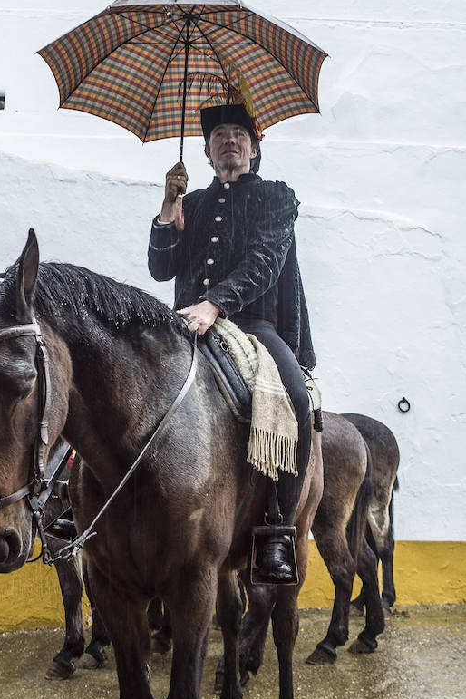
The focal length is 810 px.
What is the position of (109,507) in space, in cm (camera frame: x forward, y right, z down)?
(263, -41, 51)

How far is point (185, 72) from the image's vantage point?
337cm

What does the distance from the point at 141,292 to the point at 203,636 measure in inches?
46.0

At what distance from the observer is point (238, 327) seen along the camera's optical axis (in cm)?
348

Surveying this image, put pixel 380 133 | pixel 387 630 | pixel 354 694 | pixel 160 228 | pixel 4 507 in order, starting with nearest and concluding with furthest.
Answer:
pixel 4 507 → pixel 160 228 → pixel 354 694 → pixel 387 630 → pixel 380 133

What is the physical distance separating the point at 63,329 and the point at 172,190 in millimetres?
1013

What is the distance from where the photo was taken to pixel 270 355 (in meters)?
3.43

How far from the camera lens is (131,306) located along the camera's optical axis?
263 centimetres

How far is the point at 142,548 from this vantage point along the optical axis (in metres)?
2.59

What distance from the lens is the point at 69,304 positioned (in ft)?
8.09

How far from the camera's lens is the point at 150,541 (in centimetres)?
259

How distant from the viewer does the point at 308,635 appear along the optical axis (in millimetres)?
6116

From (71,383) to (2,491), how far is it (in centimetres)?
46

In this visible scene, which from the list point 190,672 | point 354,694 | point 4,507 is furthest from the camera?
point 354,694

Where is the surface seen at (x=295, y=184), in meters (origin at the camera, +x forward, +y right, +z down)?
(7.17, 0.55, -1.47)

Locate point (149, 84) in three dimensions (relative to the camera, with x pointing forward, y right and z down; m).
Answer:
(3.71, -0.39, -1.22)

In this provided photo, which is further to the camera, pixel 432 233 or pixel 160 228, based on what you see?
pixel 432 233

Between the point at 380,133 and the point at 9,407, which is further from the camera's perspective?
the point at 380,133

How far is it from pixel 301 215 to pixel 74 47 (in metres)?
3.56

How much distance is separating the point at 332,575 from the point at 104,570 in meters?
3.23

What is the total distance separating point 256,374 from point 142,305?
62 cm

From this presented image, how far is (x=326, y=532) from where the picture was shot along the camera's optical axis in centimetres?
553

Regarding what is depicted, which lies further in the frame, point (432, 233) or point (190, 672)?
point (432, 233)
